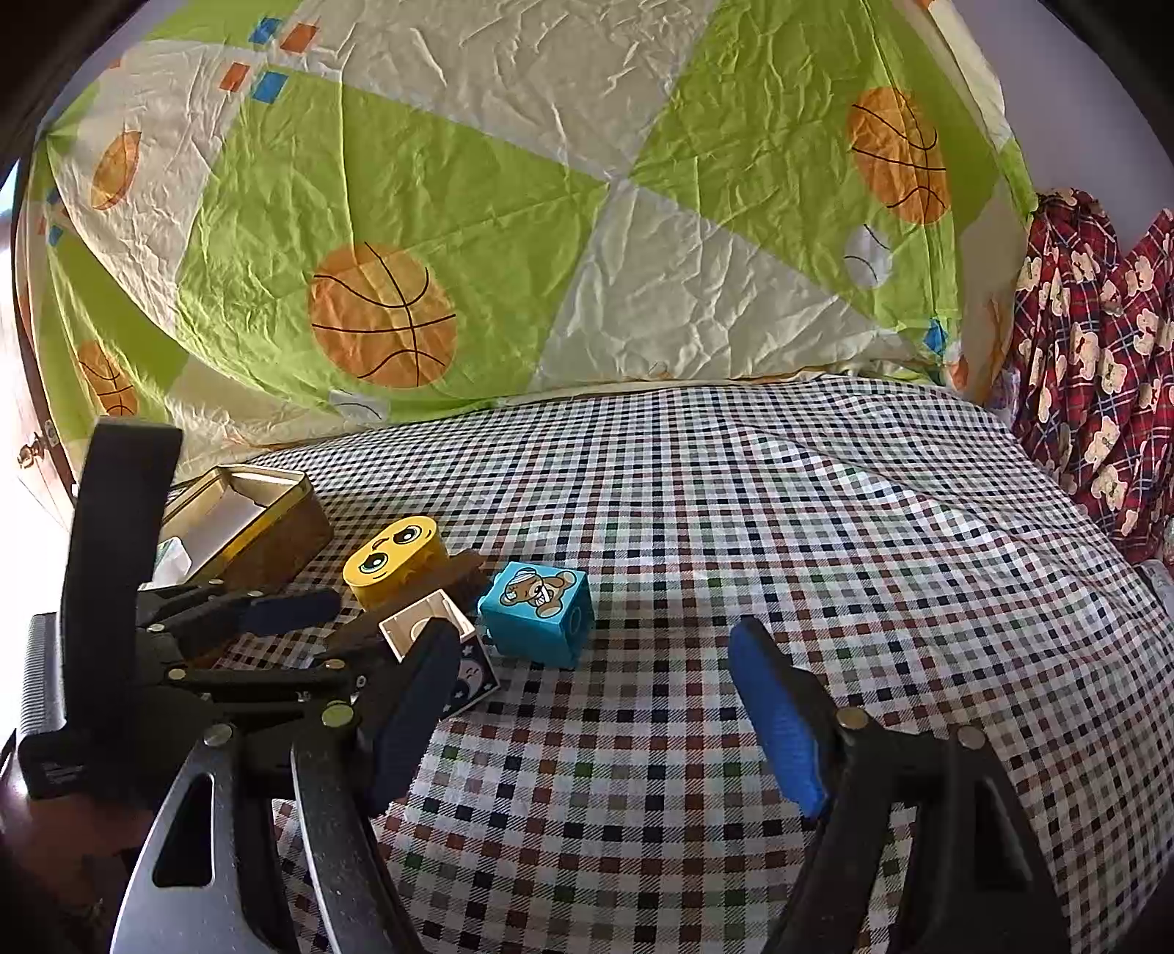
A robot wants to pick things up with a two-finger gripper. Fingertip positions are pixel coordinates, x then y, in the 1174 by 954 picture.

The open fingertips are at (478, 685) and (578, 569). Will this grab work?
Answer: No

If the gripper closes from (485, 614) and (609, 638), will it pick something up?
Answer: Yes

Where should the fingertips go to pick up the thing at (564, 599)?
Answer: [[478, 630], [596, 663]]

